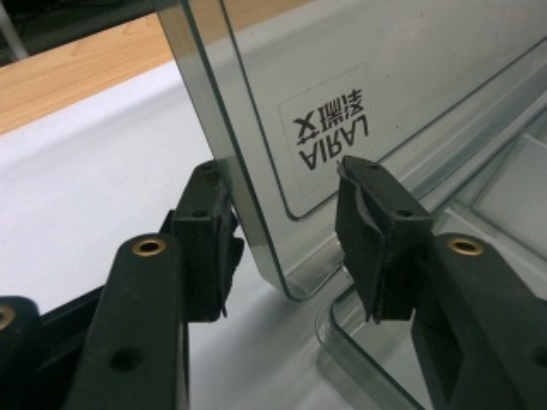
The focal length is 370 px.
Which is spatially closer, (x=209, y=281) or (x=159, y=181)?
(x=209, y=281)

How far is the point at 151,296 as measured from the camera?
6.2 cm

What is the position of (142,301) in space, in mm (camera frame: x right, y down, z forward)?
(-22, 16, 61)

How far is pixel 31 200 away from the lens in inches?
6.13

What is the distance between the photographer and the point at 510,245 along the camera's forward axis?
0.483 feet

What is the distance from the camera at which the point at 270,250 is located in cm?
10.3

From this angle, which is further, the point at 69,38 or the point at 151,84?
the point at 69,38

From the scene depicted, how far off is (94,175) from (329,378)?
0.425 ft

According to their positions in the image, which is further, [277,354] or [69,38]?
[69,38]

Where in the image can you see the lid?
(412, 77)

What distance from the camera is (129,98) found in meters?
0.200

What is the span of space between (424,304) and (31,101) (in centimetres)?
25.0

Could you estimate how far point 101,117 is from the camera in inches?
7.48

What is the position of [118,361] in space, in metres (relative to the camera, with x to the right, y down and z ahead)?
(-0.022, 0.022, 0.052)

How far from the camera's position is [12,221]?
0.149 m

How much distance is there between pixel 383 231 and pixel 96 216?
121mm

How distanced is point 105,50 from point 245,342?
23.9 centimetres

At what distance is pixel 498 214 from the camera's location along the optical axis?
0.489ft
